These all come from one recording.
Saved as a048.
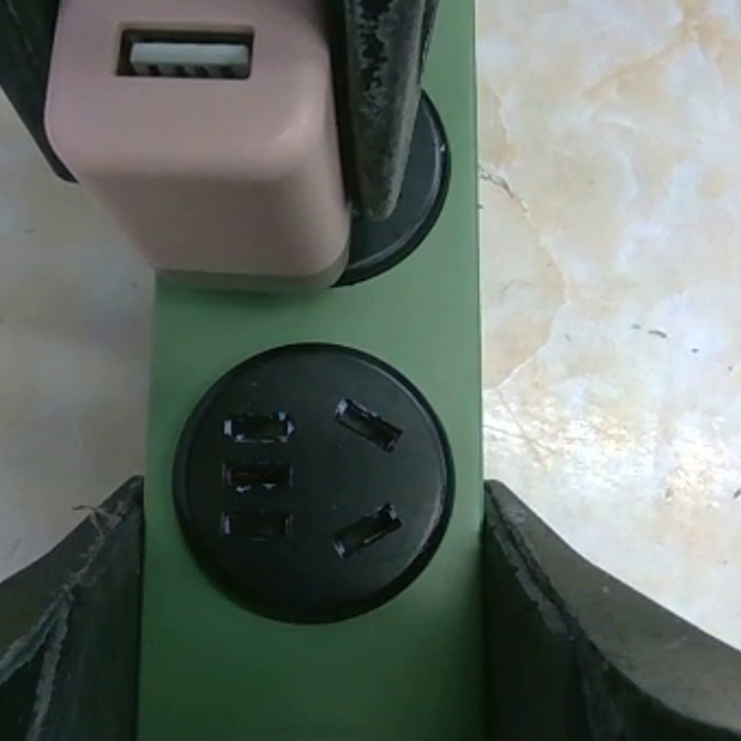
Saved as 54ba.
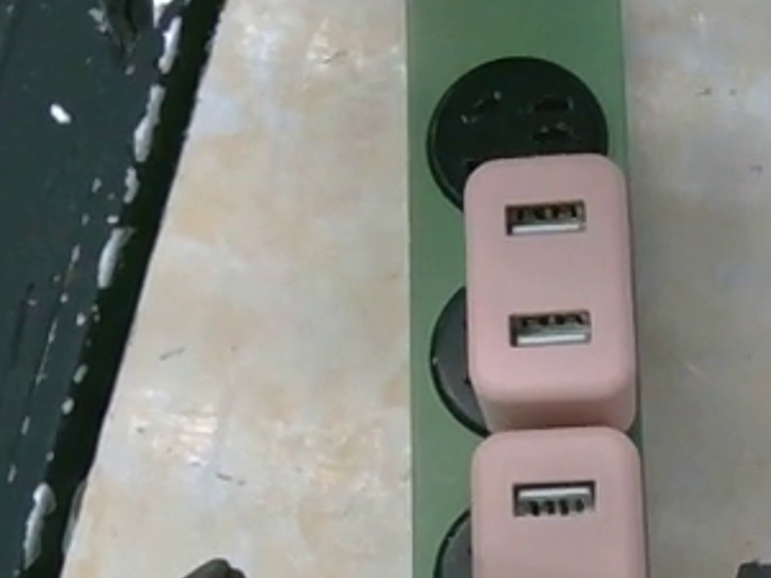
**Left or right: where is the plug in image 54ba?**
right

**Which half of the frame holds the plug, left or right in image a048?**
left

